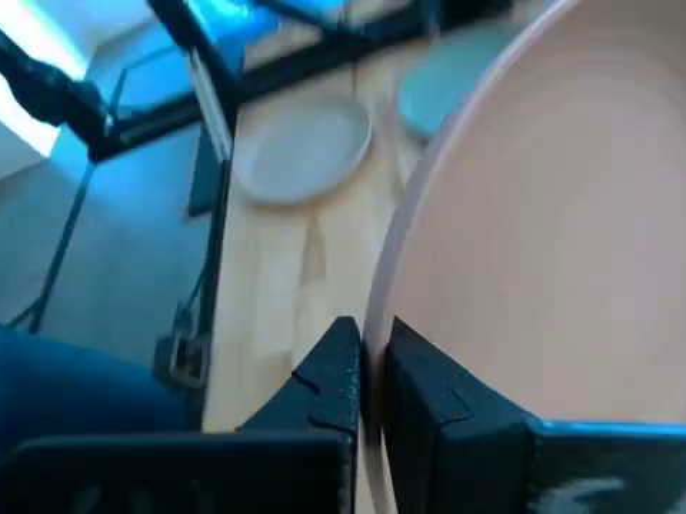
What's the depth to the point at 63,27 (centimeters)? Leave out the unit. 298.2
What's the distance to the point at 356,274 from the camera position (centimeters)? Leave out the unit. 46.6
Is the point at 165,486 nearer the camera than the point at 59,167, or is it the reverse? point at 165,486
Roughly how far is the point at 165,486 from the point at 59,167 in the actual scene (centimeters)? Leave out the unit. 326.8
